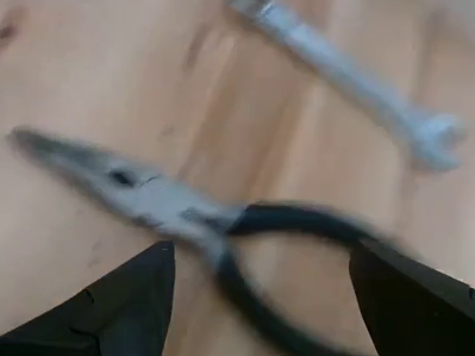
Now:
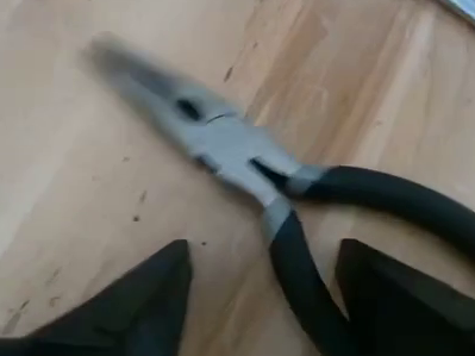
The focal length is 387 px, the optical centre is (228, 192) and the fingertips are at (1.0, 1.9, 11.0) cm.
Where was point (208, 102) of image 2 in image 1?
[136, 171]
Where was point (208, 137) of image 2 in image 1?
[144, 198]
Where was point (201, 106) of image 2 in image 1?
[131, 174]
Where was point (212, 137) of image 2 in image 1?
[147, 198]
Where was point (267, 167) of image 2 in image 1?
[198, 214]
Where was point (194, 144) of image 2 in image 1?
[132, 207]
